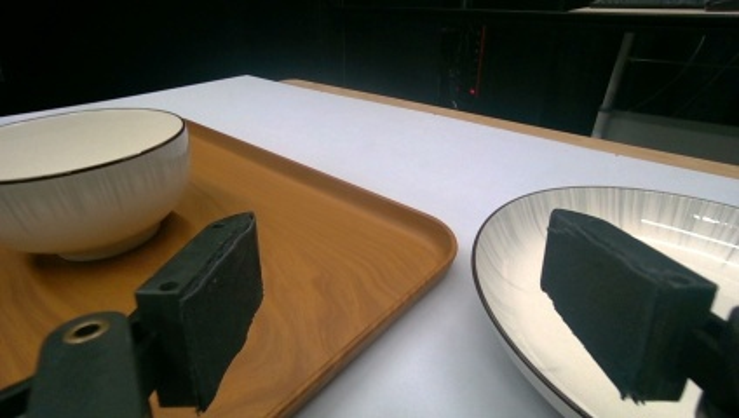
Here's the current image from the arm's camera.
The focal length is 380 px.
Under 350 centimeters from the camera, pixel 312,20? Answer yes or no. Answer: Yes
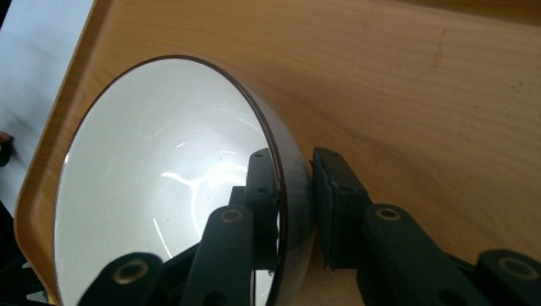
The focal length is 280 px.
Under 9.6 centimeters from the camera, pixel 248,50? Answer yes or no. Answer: No
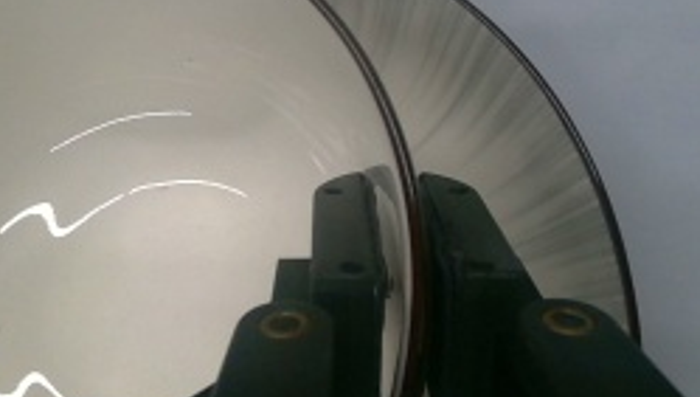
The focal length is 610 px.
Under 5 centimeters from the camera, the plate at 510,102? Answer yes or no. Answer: No
